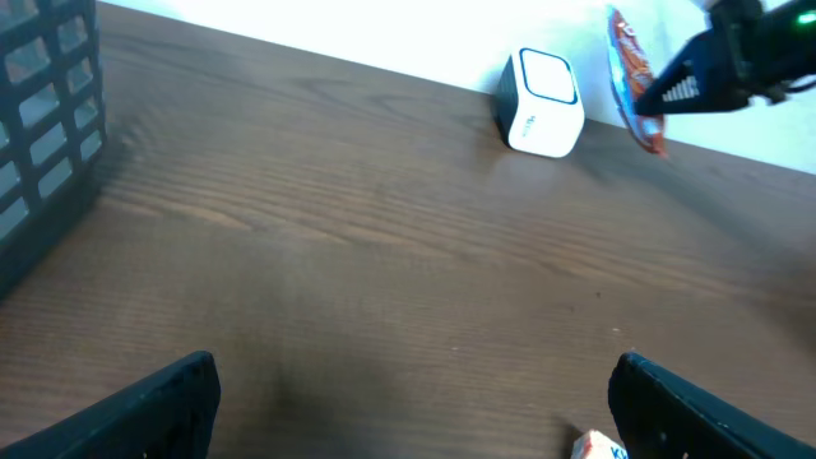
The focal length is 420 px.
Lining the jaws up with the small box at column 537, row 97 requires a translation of 14.5 cm to the right and 0.1 cm up.
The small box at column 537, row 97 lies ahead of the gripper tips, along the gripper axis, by 42.6 cm.
